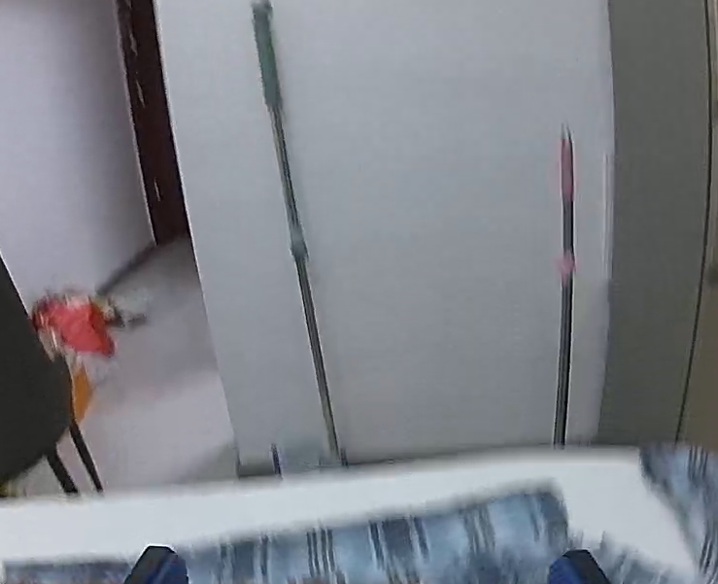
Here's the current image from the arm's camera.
Order pixel [130, 371] and pixel [260, 274] by distance to the camera: which is closest?
=> Pixel [260, 274].
Order pixel [27, 441] and pixel [240, 387] by distance to the camera: which is closest?
=> Pixel [27, 441].
Order pixel [96, 89] and pixel [248, 145] by distance to the camera: which is closest?
=> Pixel [248, 145].
Along the viewing direction, how far away is pixel [158, 450]? No need to be exact.
=> ~6 ft.
